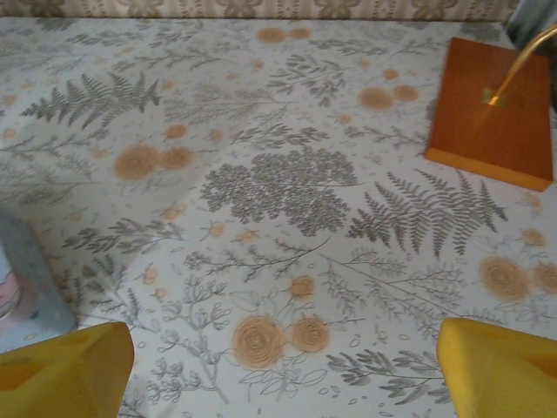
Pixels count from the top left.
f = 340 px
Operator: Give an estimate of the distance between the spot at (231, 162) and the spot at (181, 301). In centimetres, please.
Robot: 14.9
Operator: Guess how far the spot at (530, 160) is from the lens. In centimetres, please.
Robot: 33.9
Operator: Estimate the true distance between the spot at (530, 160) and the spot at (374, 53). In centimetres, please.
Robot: 23.6
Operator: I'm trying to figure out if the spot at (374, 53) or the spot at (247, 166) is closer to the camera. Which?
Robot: spot at (247, 166)
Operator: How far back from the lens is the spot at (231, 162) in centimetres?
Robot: 35.5
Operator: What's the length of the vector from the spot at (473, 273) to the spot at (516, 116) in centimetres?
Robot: 20.1
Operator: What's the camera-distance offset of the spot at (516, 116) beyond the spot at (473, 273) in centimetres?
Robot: 7.9
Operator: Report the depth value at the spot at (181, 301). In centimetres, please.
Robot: 27.8
